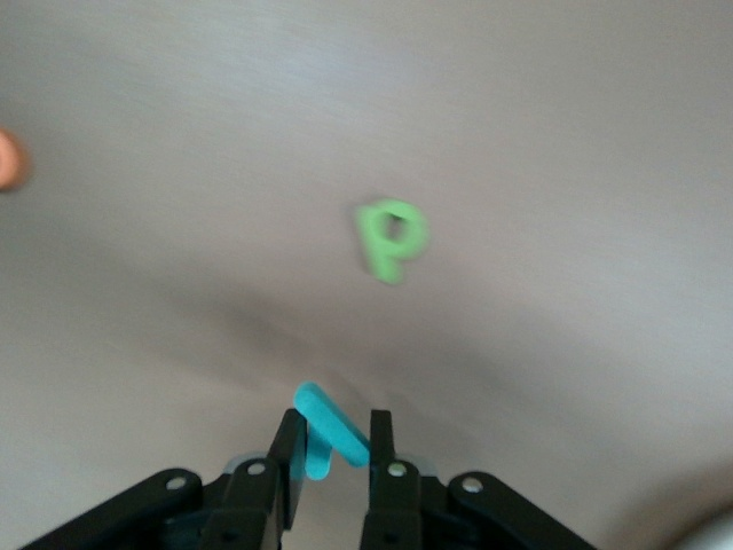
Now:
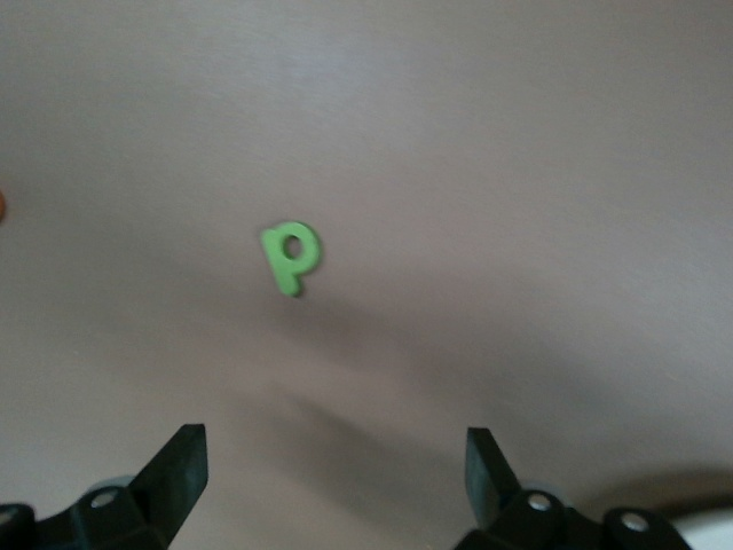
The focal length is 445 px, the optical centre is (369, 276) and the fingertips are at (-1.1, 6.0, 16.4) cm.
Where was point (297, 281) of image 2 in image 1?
[396, 265]
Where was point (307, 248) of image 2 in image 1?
[412, 230]
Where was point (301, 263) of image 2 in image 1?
[404, 246]
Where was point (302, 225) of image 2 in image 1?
[409, 205]
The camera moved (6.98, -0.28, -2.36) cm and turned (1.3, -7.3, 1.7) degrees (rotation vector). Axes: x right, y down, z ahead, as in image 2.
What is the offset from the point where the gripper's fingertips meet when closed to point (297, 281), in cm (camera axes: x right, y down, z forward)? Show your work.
Same point in image 1: (396, 265)
Lens distortion: small
Without the rotation = (396, 265) rotated by (-1.3, 7.3, -1.7) degrees = (453, 273)
Parallax in x = 453 - 297 = 156 px
Pixels from centre = 453 - 369 = 84 px
Depth = (focal length × move right - pixels from centre × move ahead) / parallax = (445 × 6.98 - 84 × (-2.36)) / 156 = (3106.1 - (-198.24)) / 156 = 3304.34 / 156 = 21.2 cm
Right of the camera = (x - centre x) × depth / focal length = (297 - 369) × 21.2 / 445 = -3.4 cm
Down from the camera = (y - centre y) × depth / focal length = (281 - 276) × 21.2 / 445 = 0.2 cm
Offset = (right, down, depth) - fingertips = (-3.4, 0.2, 21.2) - (-1.1, 6.0, 16.4) = (-2.3, -5.8, 4.8) cm
Between the fingers? no
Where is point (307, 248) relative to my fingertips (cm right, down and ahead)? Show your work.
Same point in image 1: (412, 230)
Lens distortion: small
Without the rotation = (412, 230) rotated by (-1.3, 7.3, -1.7) degrees = (469, 237)
Parallax in x = 469 - 307 = 162 px
Pixels from centre = 469 - 369 = 100 px
Depth = (focal length × move right - pixels from centre × move ahead) / parallax = (445 × 6.98 - 100 × (-2.36)) / 162 = (3106.1 - (-236)) / 162 = 3342.1 / 162 = 20.6 cm
Right of the camera = (x - centre x) × depth / focal length = (307 - 369) × 20.6 / 445 = -2.9 cm
Down from the camera = (y - centre y) × depth / focal length = (248 - 276) × 20.6 / 445 = -1.3 cm
Offset = (right, down, depth) - fingertips = (-2.9, -1.3, 20.6) - (-1.1, 6.0, 16.4) = (-1.8, -7.3, 4.2) cm
Between the fingers? no
